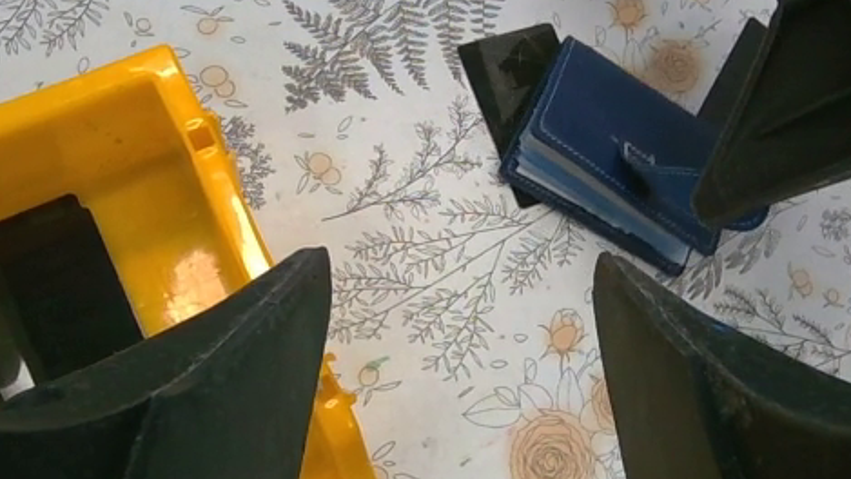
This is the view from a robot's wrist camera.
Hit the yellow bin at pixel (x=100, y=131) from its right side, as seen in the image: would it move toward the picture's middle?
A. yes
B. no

B

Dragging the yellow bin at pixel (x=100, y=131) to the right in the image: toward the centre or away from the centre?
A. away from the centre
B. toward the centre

B

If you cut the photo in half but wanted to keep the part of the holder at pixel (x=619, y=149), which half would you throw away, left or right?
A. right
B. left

B

